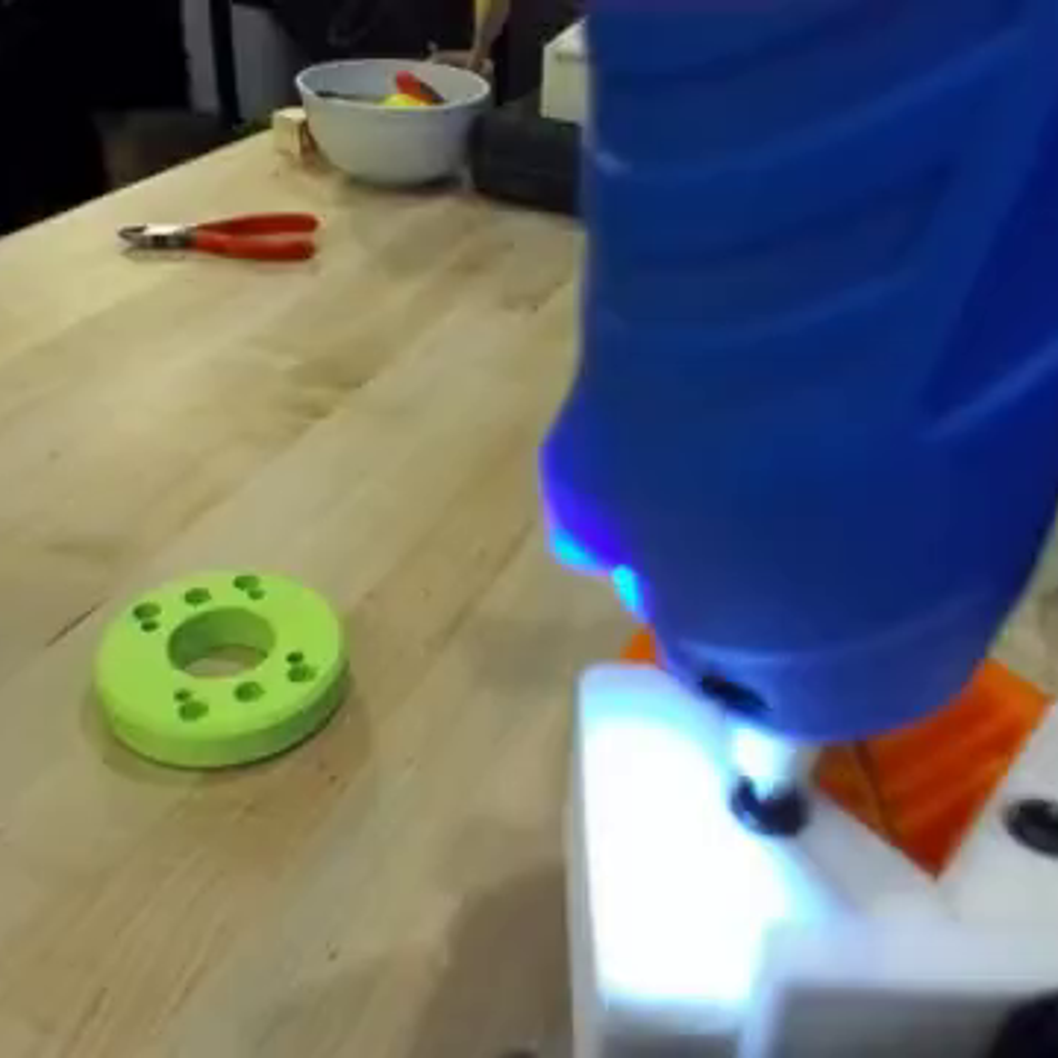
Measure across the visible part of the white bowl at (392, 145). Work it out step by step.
Real span: about 12.4 cm
Edges: (310, 121), (471, 121)
Span in pixels = 471 - 310 = 161 px
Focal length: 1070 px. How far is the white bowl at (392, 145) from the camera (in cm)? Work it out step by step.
Depth = focal length * real span / span in pixels = 1070 * 12.4 / 161 = 82.4 cm
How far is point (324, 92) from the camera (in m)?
0.86
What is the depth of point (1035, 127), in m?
0.09
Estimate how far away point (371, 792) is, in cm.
36.1
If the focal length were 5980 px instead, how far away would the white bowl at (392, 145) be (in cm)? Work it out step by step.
Depth = focal length * real span / span in pixels = 5980 * 12.4 / 161 = 460.6 cm
